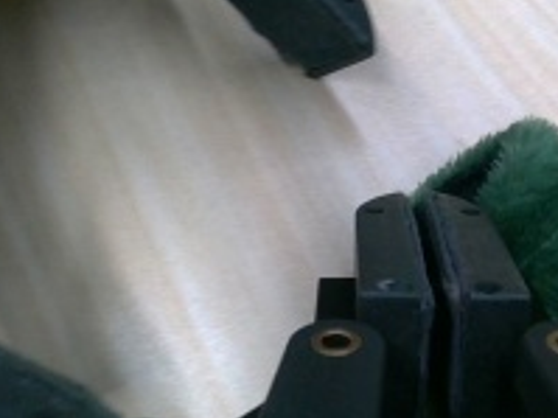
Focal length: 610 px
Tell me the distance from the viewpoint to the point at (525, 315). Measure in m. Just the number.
0.063

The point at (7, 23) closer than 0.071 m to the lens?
No.

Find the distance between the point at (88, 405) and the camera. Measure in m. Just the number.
0.089

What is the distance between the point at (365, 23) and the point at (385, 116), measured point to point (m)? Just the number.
0.021

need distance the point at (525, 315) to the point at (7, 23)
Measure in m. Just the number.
0.141

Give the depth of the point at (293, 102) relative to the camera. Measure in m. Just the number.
0.135

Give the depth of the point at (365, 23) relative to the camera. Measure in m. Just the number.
0.119

